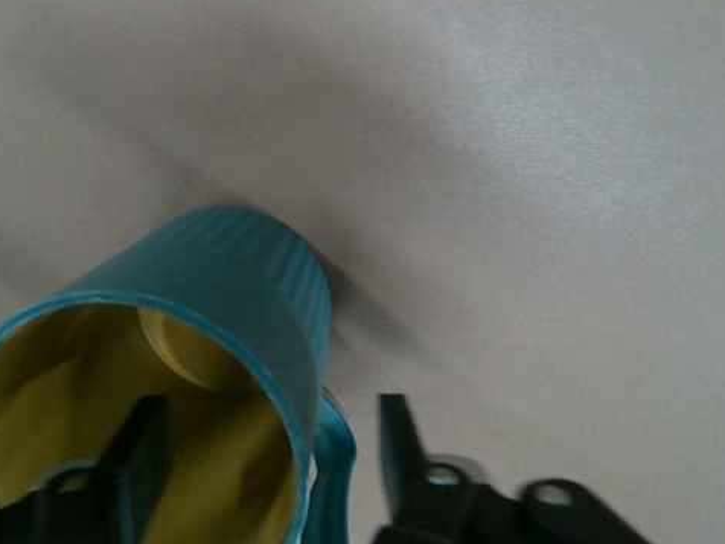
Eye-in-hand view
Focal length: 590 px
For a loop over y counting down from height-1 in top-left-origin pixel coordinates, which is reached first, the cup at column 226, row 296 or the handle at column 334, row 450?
the handle
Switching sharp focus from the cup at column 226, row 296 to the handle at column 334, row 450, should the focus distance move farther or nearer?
farther
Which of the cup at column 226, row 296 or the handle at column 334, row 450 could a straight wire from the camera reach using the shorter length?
the cup
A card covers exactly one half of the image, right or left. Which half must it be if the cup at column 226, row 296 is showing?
right
